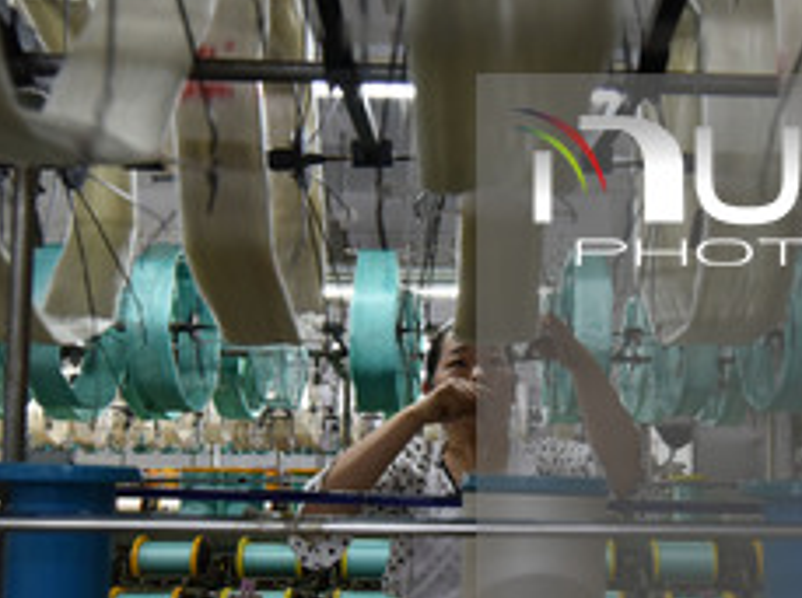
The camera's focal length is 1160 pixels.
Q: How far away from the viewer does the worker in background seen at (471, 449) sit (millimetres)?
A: Somewhere near 2163 mm.
